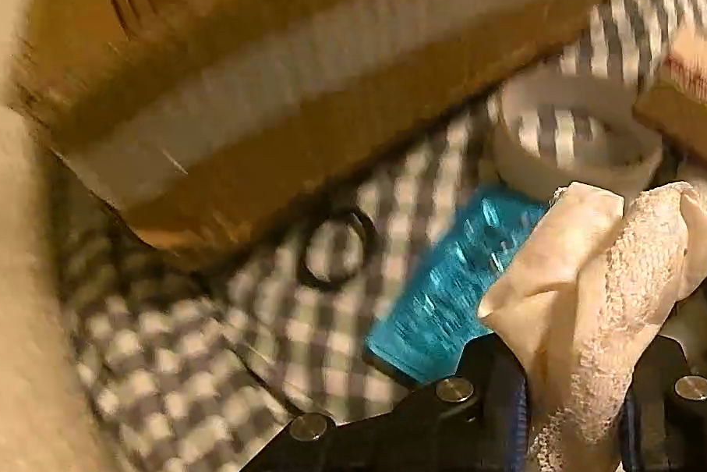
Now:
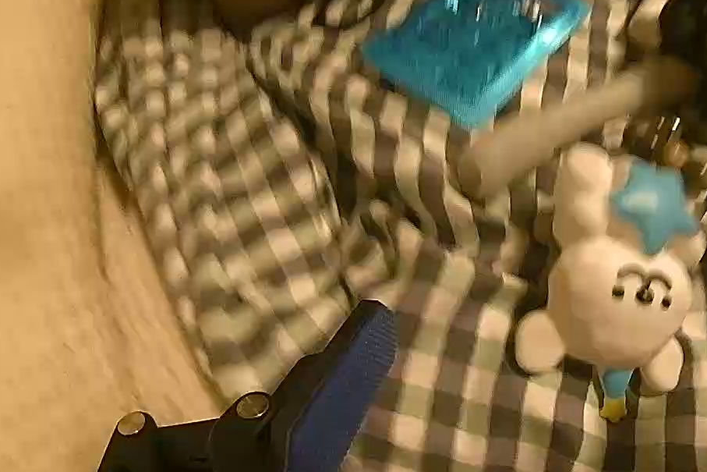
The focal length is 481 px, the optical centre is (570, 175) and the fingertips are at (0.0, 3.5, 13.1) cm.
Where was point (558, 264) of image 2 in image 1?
out of view
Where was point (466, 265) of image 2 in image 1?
out of view
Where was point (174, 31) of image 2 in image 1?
[144, 308]
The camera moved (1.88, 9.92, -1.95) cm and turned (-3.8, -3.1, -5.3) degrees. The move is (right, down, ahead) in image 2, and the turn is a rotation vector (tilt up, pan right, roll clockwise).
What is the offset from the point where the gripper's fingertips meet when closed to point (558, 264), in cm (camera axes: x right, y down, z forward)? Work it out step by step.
Match in image 1: out of view, so can't triangulate
Depth by eye ≈ 13.0 cm
Right of the camera = (x - centre x) × depth / focal length = (558 - 570) × 13.0 / 481 = -0.3 cm
Down from the camera = (y - centre y) × depth / focal length = (264 - 175) × 13.0 / 481 = 2.4 cm
From the fingertips = (right, down, depth) - fingertips = (-0.3, 2.4, 13.0) - (0.0, 3.5, 13.1) = (-0.3, -1.1, -0.1) cm
Would the fingertips close on that exact spot? maybe
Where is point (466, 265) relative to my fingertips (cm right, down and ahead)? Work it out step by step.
Match in image 1: out of view, so can't triangulate
Depth by eye ≈ 14.9 cm
Right of the camera = (x - centre x) × depth / focal length = (466 - 570) × 14.9 / 481 = -3.2 cm
Down from the camera = (y - centre y) × depth / focal length = (265 - 175) × 14.9 / 481 = 2.8 cm
From the fingertips = (right, down, depth) - fingertips = (-3.2, 2.8, 14.9) - (0.0, 3.5, 13.1) = (-3.2, -0.7, 1.8) cm
Would the fingertips close on that exact spot? no
